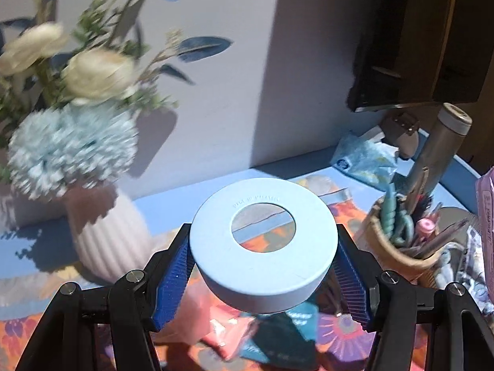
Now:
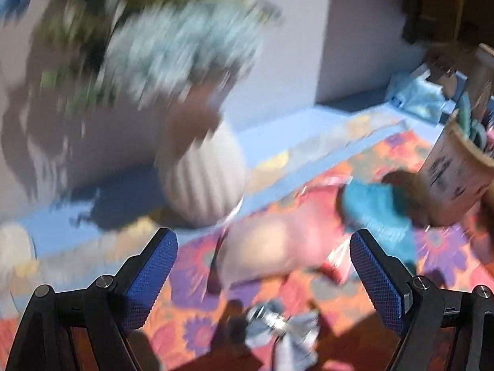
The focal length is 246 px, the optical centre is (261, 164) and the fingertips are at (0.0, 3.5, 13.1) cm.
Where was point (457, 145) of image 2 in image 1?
[373, 241]
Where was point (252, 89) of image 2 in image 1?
[177, 152]
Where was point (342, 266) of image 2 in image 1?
[229, 344]
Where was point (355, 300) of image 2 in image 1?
out of view
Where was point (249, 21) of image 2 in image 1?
[124, 120]
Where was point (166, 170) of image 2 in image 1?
[74, 235]
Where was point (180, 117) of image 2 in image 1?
[75, 200]
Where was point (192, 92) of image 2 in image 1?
[70, 188]
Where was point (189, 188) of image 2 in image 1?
[90, 255]
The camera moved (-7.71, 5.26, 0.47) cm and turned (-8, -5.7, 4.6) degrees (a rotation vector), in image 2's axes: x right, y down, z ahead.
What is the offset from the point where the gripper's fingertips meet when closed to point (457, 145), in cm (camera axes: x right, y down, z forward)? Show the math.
Same point in image 1: (373, 241)
Lens distortion: too large to triangulate
Depth by eye ~ 19.6 cm
Right of the camera ~ 20.6 cm
Down from the camera ~ -2.0 cm
From the fingertips = (right, down, depth) - fingertips = (20.6, -2.0, 19.6) - (0.0, 3.5, 13.1) = (20.6, -5.5, 6.5) cm
Would the fingertips close on that exact spot? no
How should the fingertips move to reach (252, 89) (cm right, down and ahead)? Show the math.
Same point in image 1: (177, 152)
Lens distortion: small
With the camera's turn undone = (177, 152) rotated by (8, 5.7, -4.6) degrees = (200, 124)
Parallax in x = 200 - 252 = -52 px
Pixels from centre = 200 - 261 = -61 px
Depth = (focal length * move right - pixels from centre * move ahead) / parallax = (246 * (-7.71) - (-61) * 0.47) / (-52) = (-1896.66 - (-28.67)) / (-52) = -1867.99 / (-52) = 35.9 cm
Right of the camera ~ -1.3 cm
Down from the camera ~ -11.3 cm
From the fingertips = (right, down, depth) - fingertips = (-1.3, -11.3, 35.9) - (0.0, 3.5, 13.1) = (-1.3, -14.8, 22.8) cm
Would the fingertips close on that exact spot? no
